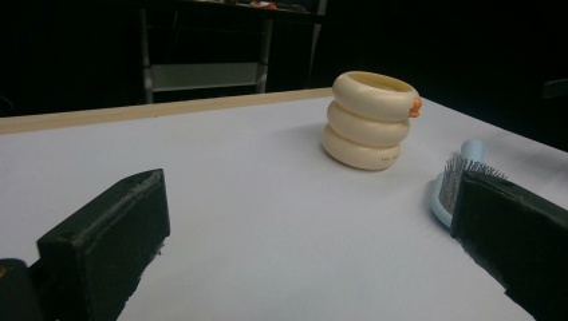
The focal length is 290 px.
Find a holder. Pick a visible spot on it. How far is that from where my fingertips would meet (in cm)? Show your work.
Where the fingertips would meet: pixel (308, 179), depth ≈ 11.4 cm
Holder: pixel (370, 121), depth ≈ 32.5 cm
Ahead = object depth − fingertip depth = 32.5 − 11.4 = 21.1 cm
Right of the fingertips ≈ 8.7 cm
Down from the fingertips ≈ -5.2 cm
Straight-line distance = √(ahead² + right² + down²) = √(21.1² + 8.7² + (-5.2)²) = 23.4 cm
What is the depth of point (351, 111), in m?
0.33
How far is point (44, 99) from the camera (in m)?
1.16
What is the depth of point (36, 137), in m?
0.31
